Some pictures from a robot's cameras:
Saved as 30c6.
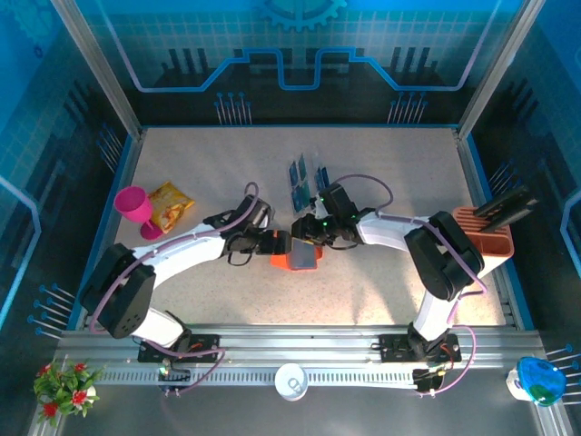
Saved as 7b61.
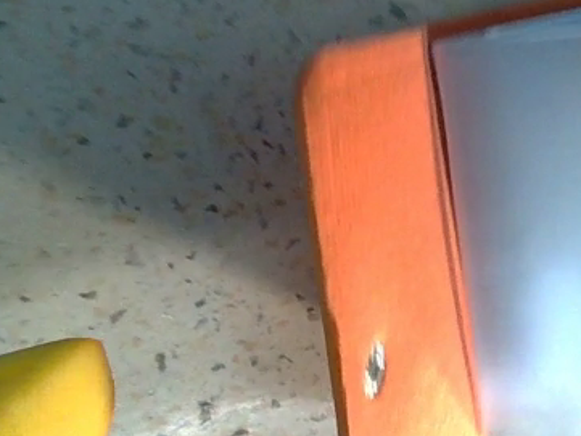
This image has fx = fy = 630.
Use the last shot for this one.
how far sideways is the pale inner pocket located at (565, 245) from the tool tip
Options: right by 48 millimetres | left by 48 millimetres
right by 48 millimetres
